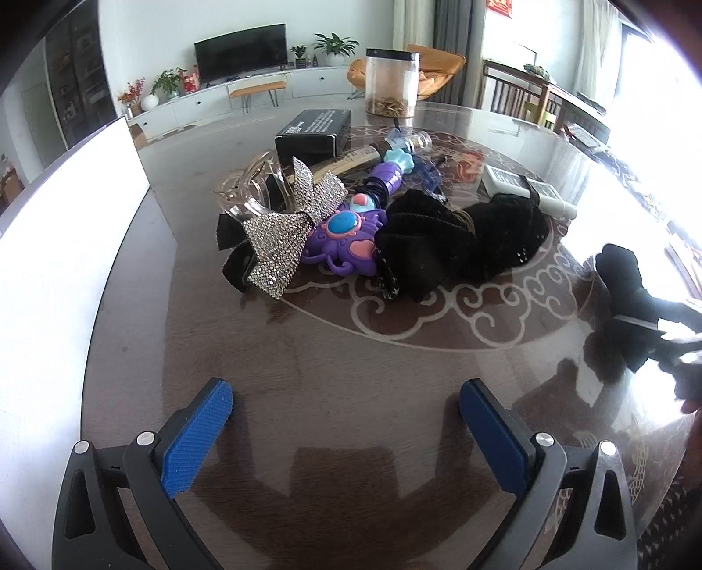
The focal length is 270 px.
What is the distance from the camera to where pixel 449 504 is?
0.084 m

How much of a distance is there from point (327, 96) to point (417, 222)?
2.787 m

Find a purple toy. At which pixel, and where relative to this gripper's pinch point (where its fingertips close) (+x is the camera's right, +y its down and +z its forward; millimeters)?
(346, 237), offset (1, -71, 11)

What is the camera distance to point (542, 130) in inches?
18.10

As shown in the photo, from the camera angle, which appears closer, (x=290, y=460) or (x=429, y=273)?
(x=290, y=460)

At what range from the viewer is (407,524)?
0.263 ft

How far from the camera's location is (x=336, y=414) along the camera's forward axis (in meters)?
0.109

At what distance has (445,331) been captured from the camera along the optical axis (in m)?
0.132

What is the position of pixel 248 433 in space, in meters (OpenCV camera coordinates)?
(-0.041, 0.056, 0.102)

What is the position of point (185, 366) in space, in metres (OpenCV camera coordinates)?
(-0.081, 0.031, 0.119)

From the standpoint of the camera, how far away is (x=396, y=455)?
0.322 ft

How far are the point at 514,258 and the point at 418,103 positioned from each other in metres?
0.490

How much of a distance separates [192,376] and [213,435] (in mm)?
42

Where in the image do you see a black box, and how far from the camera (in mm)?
[313, 130], 207 mm

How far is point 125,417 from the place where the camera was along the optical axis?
99 millimetres

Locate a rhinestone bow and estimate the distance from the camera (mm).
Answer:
(281, 228), 129 mm

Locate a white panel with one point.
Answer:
(66, 246)

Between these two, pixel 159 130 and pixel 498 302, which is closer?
pixel 498 302

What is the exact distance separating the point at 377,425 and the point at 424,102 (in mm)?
607

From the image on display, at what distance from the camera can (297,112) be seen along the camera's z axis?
36.4 centimetres

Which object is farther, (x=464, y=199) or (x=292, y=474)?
(x=464, y=199)
